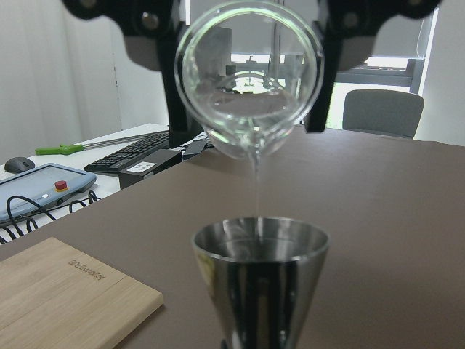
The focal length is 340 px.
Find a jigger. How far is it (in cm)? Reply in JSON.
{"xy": [260, 263], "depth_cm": 9.9}
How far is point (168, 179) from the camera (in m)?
0.795
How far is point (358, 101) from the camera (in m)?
2.061
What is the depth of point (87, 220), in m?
0.616
